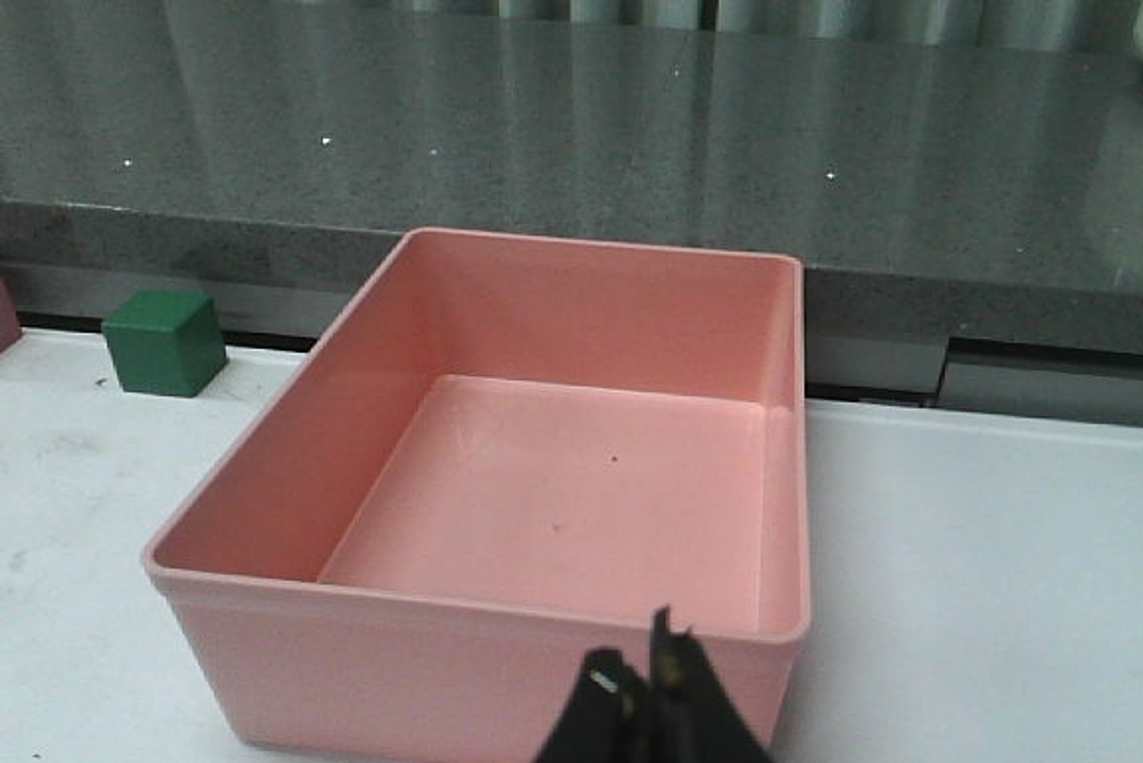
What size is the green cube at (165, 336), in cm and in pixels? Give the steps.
Real span ≈ 6.5 cm
Edges: (165, 292), (165, 393)
Apparent span = 393 - 292 = 101 px
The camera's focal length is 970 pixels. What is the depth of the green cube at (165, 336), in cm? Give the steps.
Distance from the camera = focal length × real span / apparent span = 970 × 6.5 / 101 = 62.4 cm
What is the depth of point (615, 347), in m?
0.62
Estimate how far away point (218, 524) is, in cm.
39.5
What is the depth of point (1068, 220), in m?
0.66
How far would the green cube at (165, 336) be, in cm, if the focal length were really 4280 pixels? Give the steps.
Distance from the camera = focal length × real span / apparent span = 4280 × 6.5 / 101 = 275.4 cm
